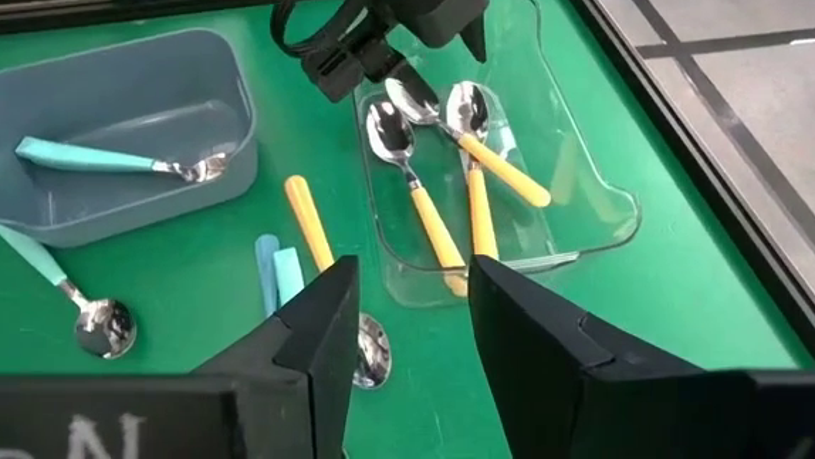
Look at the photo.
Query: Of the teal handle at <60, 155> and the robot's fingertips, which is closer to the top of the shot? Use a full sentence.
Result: The teal handle at <60, 155> is nearer the top of the shot than the robot's fingertips.
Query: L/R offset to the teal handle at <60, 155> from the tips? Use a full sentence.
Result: Lining my fingers up with the teal handle at <60, 155> takes a sideways move of 28.2 cm left.
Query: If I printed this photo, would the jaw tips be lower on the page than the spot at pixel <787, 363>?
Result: No.
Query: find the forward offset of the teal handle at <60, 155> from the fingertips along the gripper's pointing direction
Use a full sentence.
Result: The approach depth from the fingertips to the teal handle at <60, 155> is about 28.1 cm.
